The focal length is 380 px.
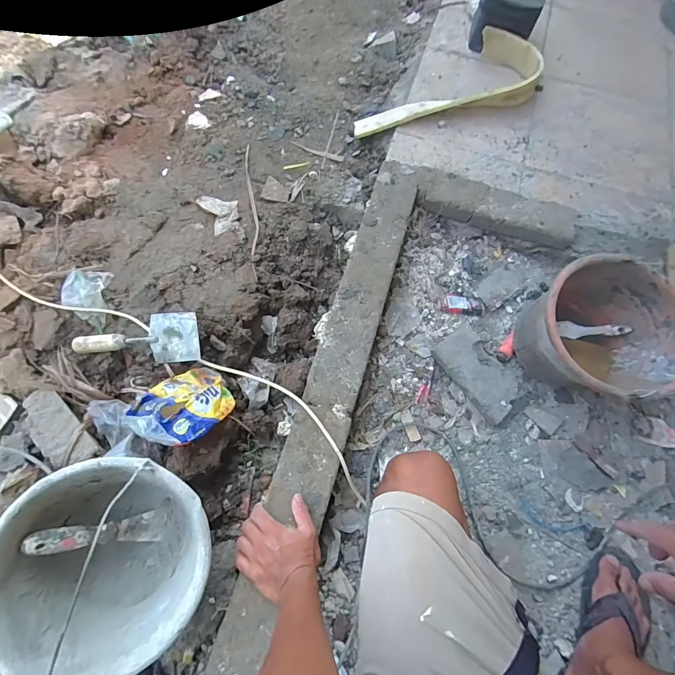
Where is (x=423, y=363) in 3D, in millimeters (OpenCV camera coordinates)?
(193, 58, 838)

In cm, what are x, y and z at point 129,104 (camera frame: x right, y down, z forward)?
(-58.4, -65.3, 105.2)

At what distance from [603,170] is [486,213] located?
440 millimetres

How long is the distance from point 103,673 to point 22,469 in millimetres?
355

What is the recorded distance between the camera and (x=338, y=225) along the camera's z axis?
3.357 ft

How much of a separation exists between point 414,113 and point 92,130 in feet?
2.825

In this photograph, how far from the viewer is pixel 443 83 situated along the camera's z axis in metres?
1.156

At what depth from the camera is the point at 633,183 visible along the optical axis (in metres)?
1.002

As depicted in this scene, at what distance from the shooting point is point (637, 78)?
1.106 m

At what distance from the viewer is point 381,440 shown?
76.6cm

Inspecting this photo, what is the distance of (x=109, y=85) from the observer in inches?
42.47

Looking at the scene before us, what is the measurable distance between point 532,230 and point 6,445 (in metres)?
1.153

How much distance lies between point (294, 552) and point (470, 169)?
98.5 centimetres

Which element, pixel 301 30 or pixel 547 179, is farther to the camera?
pixel 301 30

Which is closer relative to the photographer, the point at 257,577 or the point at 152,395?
the point at 257,577

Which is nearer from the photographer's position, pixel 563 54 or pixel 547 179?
pixel 547 179

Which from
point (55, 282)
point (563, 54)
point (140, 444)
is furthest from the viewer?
point (563, 54)

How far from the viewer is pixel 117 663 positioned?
481 mm

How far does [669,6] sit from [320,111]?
1.288m

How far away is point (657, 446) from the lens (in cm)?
77.8

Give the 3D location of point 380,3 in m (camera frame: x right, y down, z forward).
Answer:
(0.154, -1.184, 1.331)

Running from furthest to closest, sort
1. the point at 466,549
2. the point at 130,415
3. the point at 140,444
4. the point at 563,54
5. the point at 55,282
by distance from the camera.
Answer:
the point at 563,54 → the point at 55,282 → the point at 140,444 → the point at 130,415 → the point at 466,549

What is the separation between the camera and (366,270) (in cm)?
79.1
